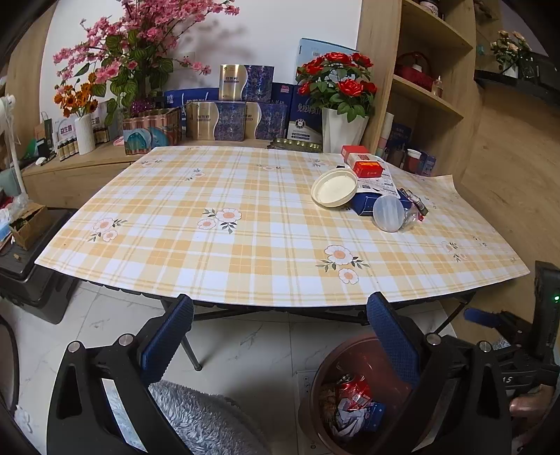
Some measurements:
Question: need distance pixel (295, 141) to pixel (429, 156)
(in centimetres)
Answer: 63.6 cm

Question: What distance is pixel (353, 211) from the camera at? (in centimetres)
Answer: 38.4 cm

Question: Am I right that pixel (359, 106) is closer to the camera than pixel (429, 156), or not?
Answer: yes

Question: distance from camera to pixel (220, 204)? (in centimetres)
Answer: 34.7 cm

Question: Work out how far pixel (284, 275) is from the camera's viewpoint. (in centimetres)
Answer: 24.1 cm

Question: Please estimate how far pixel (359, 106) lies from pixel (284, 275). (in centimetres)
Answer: 59.3 cm

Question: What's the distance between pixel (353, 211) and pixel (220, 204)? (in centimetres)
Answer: 23.9 cm

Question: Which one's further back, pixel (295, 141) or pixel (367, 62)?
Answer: pixel (295, 141)

